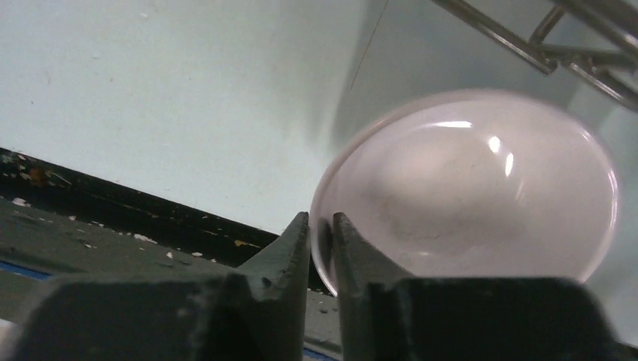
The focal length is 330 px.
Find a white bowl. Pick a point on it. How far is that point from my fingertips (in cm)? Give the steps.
Where the fingertips would meet: pixel (320, 219), depth ≈ 14.9 cm
White bowl: pixel (472, 186), depth ≈ 15.5 cm
Ahead = object depth - fingertip depth = 15.5 - 14.9 = 0.6 cm
Right of the fingertips ≈ 7.3 cm
Down from the fingertips ≈ -1.5 cm
Total distance = √(ahead² + right² + down²) = √(0.6² + 7.3² + (-1.5)²) = 7.5 cm
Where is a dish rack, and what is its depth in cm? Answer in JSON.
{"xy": [608, 15], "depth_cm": 12.7}
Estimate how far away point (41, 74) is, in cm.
16.4
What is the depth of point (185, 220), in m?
0.202
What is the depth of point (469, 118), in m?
0.136
